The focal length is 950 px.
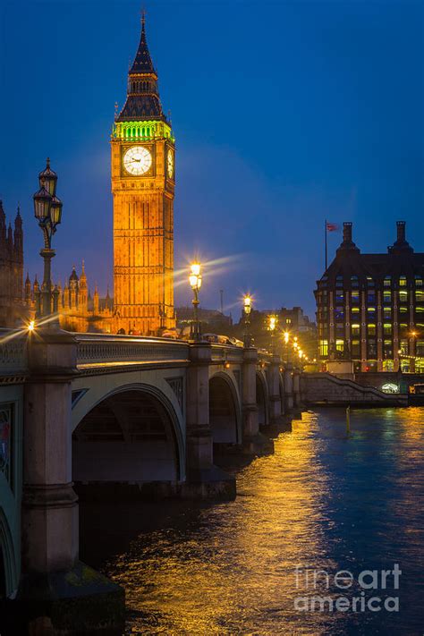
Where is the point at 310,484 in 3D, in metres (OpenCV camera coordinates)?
(4.59, 7.73, 44.25)

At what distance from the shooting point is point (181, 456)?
3628 cm

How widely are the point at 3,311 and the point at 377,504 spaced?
48.3 m

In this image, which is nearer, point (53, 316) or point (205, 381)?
point (53, 316)

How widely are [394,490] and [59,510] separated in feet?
85.9

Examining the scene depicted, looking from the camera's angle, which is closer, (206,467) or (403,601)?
(403,601)

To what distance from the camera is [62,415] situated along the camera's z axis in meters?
19.5

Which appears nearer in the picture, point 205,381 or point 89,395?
point 89,395

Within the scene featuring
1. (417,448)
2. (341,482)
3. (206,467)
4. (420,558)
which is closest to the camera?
(420,558)

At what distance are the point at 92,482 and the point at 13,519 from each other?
57.0 ft

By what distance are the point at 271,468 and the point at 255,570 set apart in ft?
73.2

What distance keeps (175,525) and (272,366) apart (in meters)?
45.0

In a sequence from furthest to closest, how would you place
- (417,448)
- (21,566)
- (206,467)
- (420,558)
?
(417,448), (206,467), (420,558), (21,566)

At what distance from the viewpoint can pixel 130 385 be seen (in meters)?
27.5

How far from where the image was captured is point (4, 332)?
18156 mm

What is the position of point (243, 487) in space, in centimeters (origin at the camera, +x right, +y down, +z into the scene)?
(140, 750, 4200)

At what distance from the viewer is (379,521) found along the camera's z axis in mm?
35062

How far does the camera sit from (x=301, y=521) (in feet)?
114

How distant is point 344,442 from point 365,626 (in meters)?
44.0

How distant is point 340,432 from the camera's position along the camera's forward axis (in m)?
75.9

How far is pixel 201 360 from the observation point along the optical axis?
38.1m

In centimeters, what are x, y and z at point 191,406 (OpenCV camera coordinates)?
(-80, 350, 3762)

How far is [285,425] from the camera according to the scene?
75.5m
